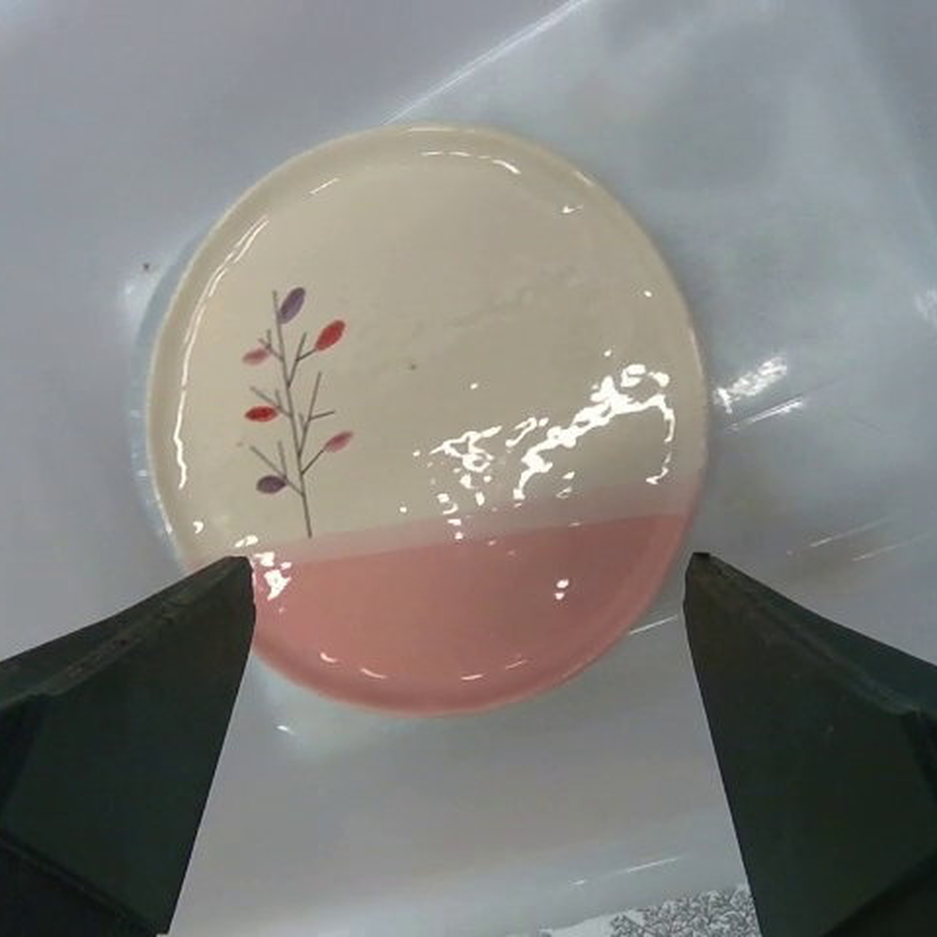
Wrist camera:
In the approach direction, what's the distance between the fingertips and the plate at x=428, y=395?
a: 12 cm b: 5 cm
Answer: a
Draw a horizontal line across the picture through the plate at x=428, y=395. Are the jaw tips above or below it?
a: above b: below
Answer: b
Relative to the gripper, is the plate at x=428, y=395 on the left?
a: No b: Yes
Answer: b
